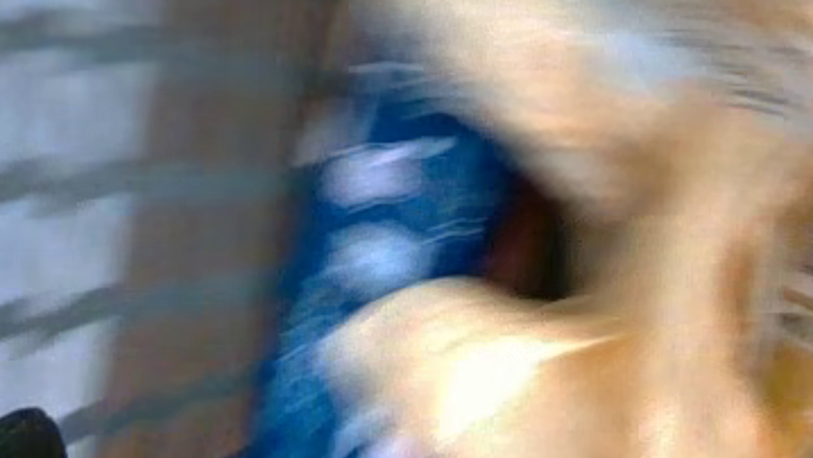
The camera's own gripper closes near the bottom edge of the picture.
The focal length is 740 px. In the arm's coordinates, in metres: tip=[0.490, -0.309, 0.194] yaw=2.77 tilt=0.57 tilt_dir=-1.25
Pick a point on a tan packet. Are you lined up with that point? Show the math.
Tan packet: pixel (678, 234)
Going straight down, the gripper lands at: (631, 322)
Offset right in the picture ≈ 0.010 m
Offset up in the picture ≈ 0.021 m
Picture right, in the arm's axes = (cos(yaw), sin(yaw)) = (cos(2.77), sin(2.77)) = (-0.932, 0.363)
Picture up, in the arm's axes = (-sin(yaw), cos(yaw)) = (-0.363, -0.932)
Move = offset right × picture right + offset up × picture up = 0.010 × (-0.932, 0.363) + 0.021 × (-0.363, -0.932) = (-0.017, -0.016) m
New position = tip + move = (0.490, -0.309) + (-0.017, -0.016) = (0.473, -0.325) m
Distance to move = √((-0.017)² + (-0.016)²) = 0.023 m
Lined up (within 0.02 m)? 0.023 ≥ 0.02, so no
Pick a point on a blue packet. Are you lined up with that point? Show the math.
Blue packet: pixel (381, 234)
Going straight down, the gripper lands at: (631, 322)
Offset right in the picture ≈ -0.071 m
Offset up in the picture ≈ 0.017 m
Picture right, in the arm's axes = (cos(yaw), sin(yaw)) = (cos(2.77), sin(2.77)) = (-0.932, 0.363)
Picture up, in the arm's axes = (-sin(yaw), cos(yaw)) = (-0.363, -0.932)
Move = offset right × picture right + offset up × picture up = -0.071 × (-0.932, 0.363) + 0.017 × (-0.363, -0.932) = (0.060, -0.042) m
New position = tip + move = (0.490, -0.309) + (0.060, -0.042) = (0.550, -0.351) m
Distance to move = √(0.060² + (-0.042)²) = 0.073 m
Lined up (within 0.02 m)? 0.073 ≥ 0.02, so no
